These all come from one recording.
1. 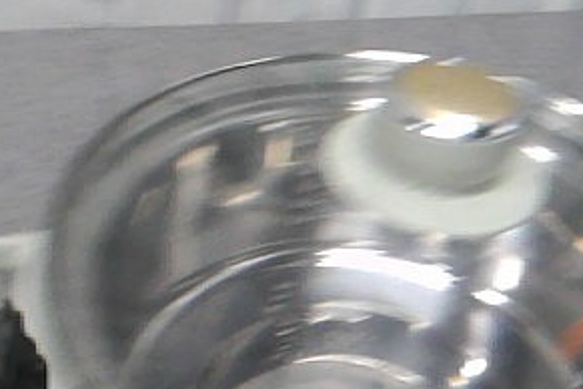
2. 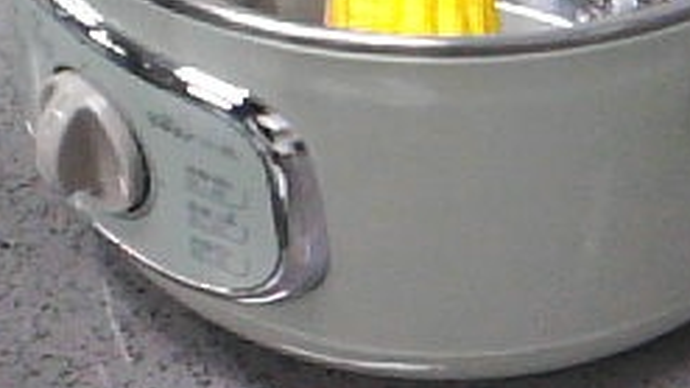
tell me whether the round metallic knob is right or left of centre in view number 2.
left
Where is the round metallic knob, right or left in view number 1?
right
